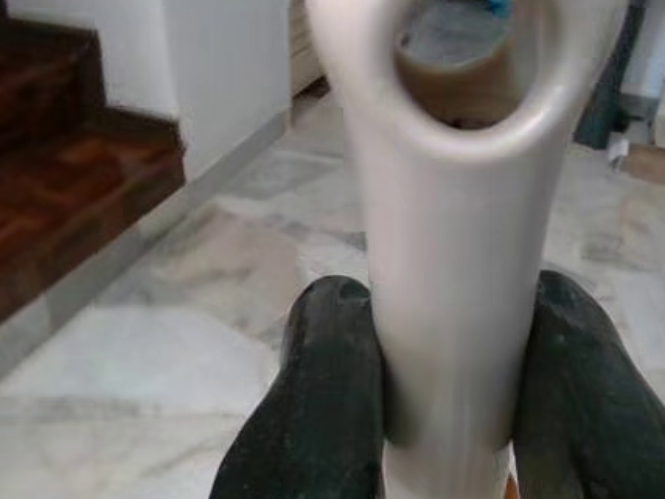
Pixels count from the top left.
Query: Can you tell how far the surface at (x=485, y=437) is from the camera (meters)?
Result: 0.086
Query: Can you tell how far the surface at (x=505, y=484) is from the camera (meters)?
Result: 0.101
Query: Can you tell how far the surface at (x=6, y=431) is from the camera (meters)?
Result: 0.985
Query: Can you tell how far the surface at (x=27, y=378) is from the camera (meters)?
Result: 1.074
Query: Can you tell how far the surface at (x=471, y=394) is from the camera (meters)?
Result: 0.080
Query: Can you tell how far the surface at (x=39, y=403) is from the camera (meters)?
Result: 1.029
